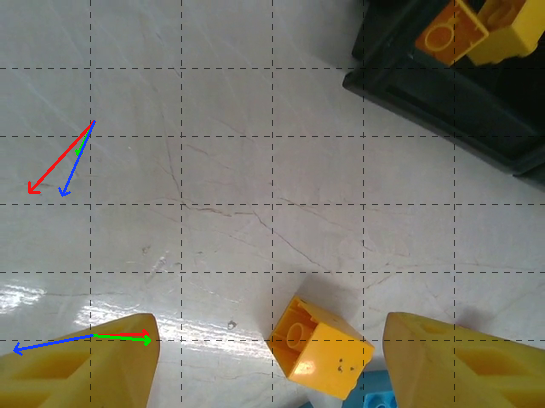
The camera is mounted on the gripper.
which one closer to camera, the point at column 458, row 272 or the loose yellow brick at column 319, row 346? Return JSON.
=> {"answer": "loose yellow brick at column 319, row 346"}
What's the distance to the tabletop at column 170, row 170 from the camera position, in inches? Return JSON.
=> {"answer_in": 6.1}
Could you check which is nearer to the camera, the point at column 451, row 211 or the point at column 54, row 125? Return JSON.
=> {"answer": "point at column 54, row 125"}
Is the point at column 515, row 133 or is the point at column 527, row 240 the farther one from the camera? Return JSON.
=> {"answer": "point at column 527, row 240"}
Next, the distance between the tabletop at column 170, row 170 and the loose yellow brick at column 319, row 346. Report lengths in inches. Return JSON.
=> {"answer_in": 4.3}
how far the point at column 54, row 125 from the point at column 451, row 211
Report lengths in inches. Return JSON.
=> {"answer_in": 8.8}
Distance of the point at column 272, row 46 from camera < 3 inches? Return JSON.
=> {"answer": false}
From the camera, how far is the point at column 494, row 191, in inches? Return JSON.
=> {"answer_in": 8.8}
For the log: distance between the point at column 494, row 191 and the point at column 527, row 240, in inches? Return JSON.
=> {"answer_in": 2.1}
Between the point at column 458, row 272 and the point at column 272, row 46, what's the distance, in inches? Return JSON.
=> {"answer_in": 7.4}
